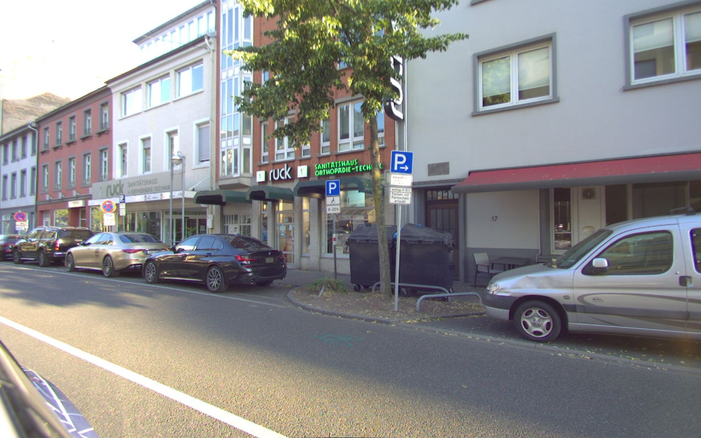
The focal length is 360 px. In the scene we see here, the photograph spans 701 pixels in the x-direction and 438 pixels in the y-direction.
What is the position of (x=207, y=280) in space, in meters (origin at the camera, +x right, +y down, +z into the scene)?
(-3.35, 1.49, 8.88)

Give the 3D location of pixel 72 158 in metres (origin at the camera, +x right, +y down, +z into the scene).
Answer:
(-18.49, -3.93, 24.67)

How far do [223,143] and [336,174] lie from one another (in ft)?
19.1

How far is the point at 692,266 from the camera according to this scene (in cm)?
418

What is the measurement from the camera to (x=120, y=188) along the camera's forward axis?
18.4m

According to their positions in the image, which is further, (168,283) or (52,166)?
(52,166)

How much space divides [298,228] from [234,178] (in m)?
3.65

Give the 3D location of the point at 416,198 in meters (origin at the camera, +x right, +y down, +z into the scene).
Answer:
(1.30, -0.35, 6.65)

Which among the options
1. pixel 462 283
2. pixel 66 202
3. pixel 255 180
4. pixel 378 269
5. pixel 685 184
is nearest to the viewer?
pixel 378 269

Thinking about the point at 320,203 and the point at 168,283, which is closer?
the point at 168,283

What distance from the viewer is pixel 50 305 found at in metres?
7.06

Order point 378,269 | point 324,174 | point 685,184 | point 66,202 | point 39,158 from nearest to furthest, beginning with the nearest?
point 378,269, point 685,184, point 324,174, point 66,202, point 39,158

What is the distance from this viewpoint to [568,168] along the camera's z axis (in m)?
8.24

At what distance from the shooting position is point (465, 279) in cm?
1003

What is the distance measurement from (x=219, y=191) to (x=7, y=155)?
29.3 metres

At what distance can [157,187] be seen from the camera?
1646cm

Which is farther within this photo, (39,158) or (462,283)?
(39,158)

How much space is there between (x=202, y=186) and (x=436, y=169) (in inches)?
432

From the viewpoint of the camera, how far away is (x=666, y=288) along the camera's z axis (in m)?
4.28

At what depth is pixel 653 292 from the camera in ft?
14.2

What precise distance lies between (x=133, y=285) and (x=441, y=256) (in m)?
8.24

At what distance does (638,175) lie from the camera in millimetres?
6530

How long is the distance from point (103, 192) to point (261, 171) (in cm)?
1084
